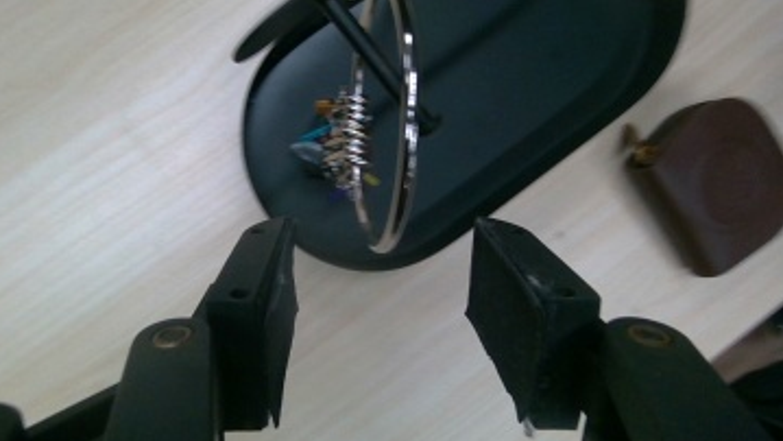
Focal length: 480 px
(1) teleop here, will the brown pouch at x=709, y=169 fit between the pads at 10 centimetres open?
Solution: yes
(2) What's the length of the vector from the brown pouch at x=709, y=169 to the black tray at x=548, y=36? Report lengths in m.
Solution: 0.132 metres
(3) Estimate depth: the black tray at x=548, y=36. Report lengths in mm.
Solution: 302 millimetres
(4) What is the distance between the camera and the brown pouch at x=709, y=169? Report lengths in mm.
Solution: 296 millimetres
